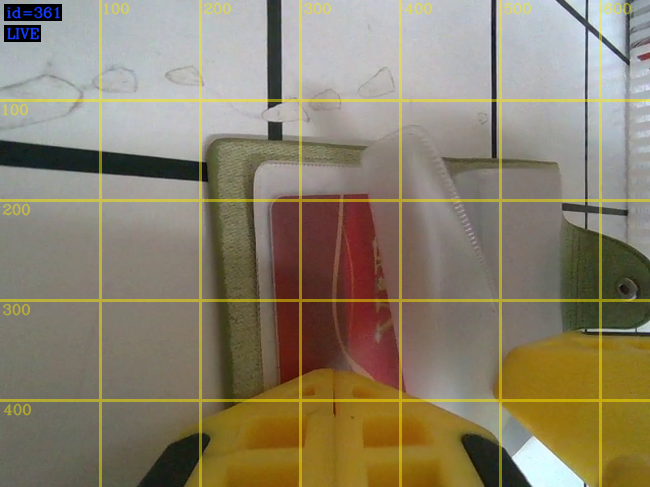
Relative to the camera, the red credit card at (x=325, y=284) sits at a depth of ten centimetres.
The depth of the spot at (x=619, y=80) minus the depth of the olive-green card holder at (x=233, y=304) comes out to seventeen centimetres.
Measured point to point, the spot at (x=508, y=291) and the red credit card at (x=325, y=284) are nine centimetres apart.
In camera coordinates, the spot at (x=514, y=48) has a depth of sixteen centimetres.
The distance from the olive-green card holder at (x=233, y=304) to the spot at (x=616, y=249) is sixteen centimetres.
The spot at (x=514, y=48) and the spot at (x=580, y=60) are seven centimetres apart.
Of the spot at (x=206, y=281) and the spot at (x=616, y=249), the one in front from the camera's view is the spot at (x=206, y=281).
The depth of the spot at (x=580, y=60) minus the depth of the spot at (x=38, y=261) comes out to fifteen centimetres.
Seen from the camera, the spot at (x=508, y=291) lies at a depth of fifteen centimetres.
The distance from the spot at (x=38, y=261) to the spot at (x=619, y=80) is thirty-two centimetres.
